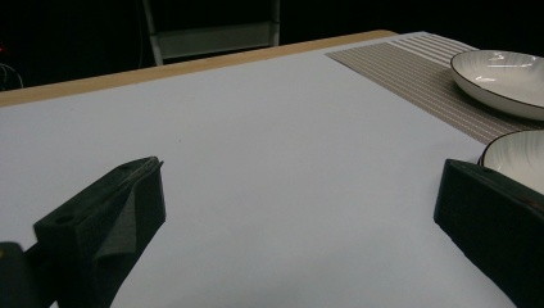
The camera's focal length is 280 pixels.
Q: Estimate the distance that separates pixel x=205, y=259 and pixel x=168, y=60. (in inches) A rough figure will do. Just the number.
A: 65
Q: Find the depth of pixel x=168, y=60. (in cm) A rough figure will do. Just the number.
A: 160
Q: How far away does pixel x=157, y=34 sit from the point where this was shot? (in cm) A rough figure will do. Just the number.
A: 150
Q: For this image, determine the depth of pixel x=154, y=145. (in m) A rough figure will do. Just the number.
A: 0.28
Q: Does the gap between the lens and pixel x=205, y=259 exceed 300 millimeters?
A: No
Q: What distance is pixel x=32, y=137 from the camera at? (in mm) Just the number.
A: 277
